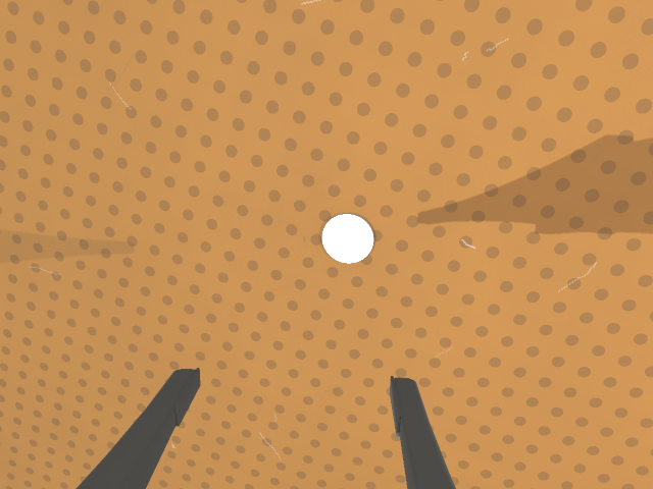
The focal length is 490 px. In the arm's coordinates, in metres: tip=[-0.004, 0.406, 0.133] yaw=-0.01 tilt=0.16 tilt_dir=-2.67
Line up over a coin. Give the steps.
Coin: pixel (348, 237)
Where the gripper would land: (354, 234)
Offset right in the image ≈ -0.003 m
Offset up in the image ≈ -0.002 m
Image right, in the arm's axes = (cos(yaw), sin(yaw)) = (cos(-0.01), sin(-0.01)) = (1.000, -0.010)
Image up, in the arm's axes = (-sin(yaw), cos(yaw)) = (0.010, 1.000)
Move = offset right × image right + offset up × image up = -0.003 × (1.000, -0.010) + (-0.002) × (0.010, 1.000) = (-0.003, -0.002) m
New position = tip + move = (-0.004, 0.406) + (-0.003, -0.002) = (-0.007, 0.404) m
Length of the move = √((-0.003)² + (-0.002)²) = 0.004 m
Lined up to begin with (within 0.02 m)? 0.004 < 0.02, so yes
